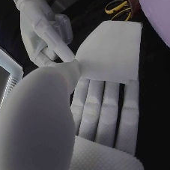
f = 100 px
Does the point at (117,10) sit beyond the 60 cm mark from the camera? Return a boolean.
False
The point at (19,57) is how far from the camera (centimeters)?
Roughly 123.6 cm.
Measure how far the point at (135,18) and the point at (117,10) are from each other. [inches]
Roughly 2.8 in.
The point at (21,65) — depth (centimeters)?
Roughly 132.7 cm.
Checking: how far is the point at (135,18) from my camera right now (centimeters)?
Roughly 31.2 cm.
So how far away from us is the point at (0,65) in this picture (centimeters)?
Roughly 103.9 cm.
